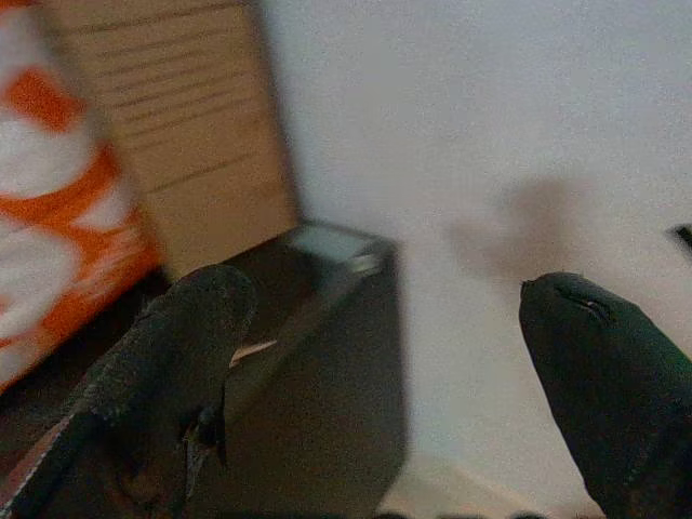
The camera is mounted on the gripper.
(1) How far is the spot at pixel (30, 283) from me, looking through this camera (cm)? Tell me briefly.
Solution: The z-distance from the camera to the spot at pixel (30, 283) is 41.3 cm.
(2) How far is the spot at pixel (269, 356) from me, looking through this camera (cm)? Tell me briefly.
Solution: The z-distance from the camera to the spot at pixel (269, 356) is 42.6 cm.
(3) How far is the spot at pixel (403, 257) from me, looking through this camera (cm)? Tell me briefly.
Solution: The z-distance from the camera to the spot at pixel (403, 257) is 58.2 cm.
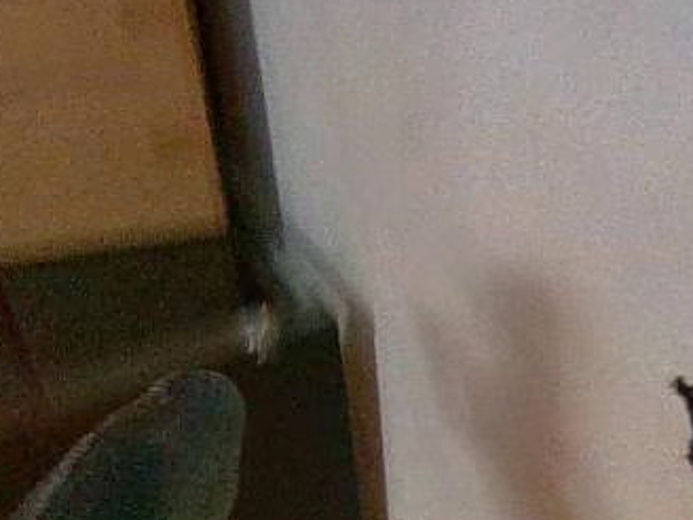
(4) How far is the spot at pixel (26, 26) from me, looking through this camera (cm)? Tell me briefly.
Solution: The z-distance from the camera to the spot at pixel (26, 26) is 54.8 cm.
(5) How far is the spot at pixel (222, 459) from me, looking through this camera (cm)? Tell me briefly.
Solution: The z-distance from the camera to the spot at pixel (222, 459) is 8.9 cm.
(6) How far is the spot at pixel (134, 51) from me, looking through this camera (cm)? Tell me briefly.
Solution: The z-distance from the camera to the spot at pixel (134, 51) is 56.5 cm.
